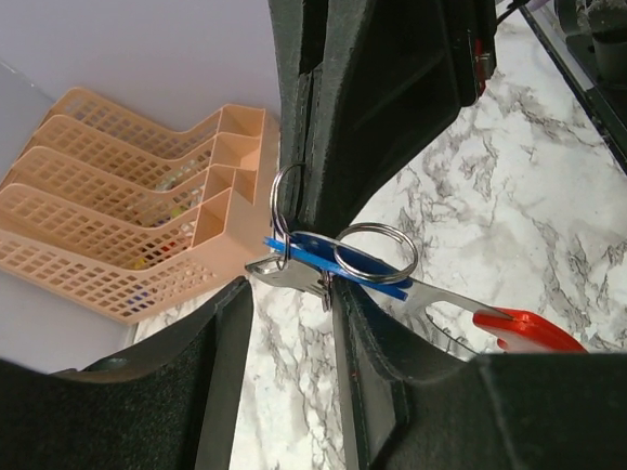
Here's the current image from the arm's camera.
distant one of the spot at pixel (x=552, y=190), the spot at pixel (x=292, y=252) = spot at pixel (x=552, y=190)
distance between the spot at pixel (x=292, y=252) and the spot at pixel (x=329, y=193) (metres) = 0.02
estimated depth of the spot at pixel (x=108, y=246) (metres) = 0.69
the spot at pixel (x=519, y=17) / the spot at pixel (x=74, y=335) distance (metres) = 0.79
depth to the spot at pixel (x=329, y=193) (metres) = 0.13
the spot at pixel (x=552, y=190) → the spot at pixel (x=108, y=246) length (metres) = 0.63
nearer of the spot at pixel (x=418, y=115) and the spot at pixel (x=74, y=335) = spot at pixel (x=418, y=115)
